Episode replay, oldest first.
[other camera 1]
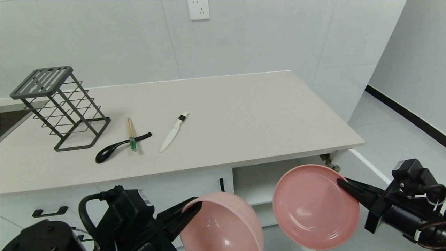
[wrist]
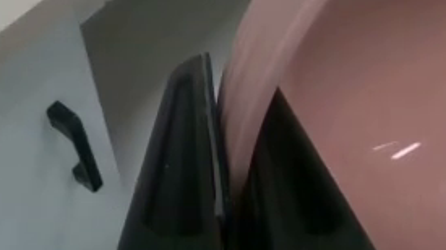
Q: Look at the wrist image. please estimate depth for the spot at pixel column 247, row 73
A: 9.2 centimeters.
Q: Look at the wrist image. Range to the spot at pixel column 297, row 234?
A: 7.8 centimeters.
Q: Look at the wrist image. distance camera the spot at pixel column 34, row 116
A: 33.4 centimeters.
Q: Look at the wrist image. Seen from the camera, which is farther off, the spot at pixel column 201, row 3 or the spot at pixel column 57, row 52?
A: The spot at pixel column 201, row 3.
